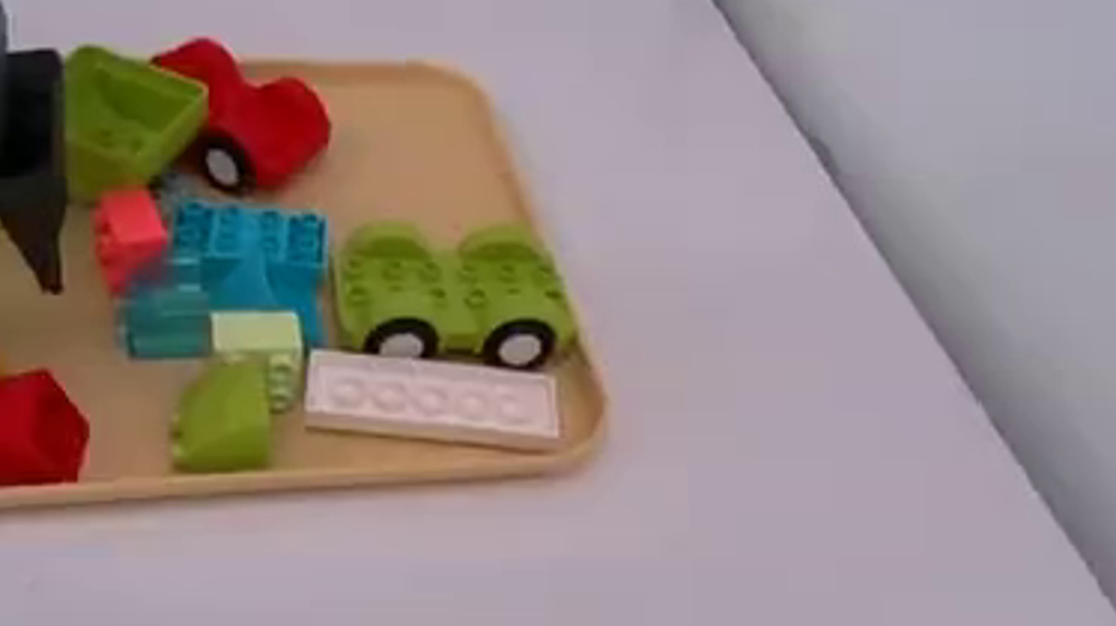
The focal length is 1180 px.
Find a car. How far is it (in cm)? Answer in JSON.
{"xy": [270, 129], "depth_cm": 51.4}
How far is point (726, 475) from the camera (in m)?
0.46
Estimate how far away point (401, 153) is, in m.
0.56
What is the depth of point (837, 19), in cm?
62.9
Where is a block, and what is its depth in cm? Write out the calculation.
Position in the image: (356, 391)
Endpoints: (309, 388), (558, 413)
Size in the image = sqrt((558 - 309)^2 + (413 - 388)^2) = 250 px
Physical size ≈ 9.5 cm
Depth = focal length * physical size / size in the image = 1180 * 9.5 / 250 = 44.8 cm
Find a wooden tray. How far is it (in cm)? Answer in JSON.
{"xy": [416, 153], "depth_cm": 56.1}
